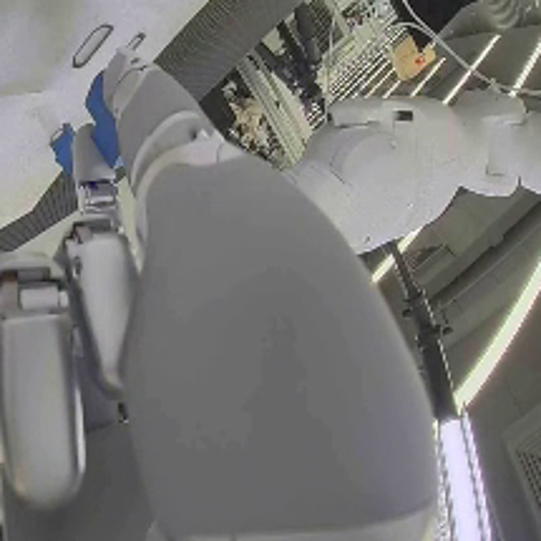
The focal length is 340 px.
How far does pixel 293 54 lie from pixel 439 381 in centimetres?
63.7

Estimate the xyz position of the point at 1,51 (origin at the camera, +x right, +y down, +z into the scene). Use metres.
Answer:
(-0.089, -0.060, 0.080)

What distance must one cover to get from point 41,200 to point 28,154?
0.143 m

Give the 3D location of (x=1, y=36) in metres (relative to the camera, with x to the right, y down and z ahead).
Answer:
(-0.084, -0.061, 0.074)

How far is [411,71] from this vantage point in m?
3.463

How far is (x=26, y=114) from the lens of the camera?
0.132 meters

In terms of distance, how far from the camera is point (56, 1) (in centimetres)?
8.4

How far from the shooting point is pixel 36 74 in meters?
0.110

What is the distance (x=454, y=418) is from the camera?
2.077 feet

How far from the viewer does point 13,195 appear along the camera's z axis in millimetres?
208

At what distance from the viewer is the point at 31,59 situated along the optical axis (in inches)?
3.83

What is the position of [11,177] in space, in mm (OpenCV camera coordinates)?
(-173, -48, 179)

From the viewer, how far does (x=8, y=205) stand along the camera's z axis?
0.709ft

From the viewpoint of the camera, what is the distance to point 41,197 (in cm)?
28.5
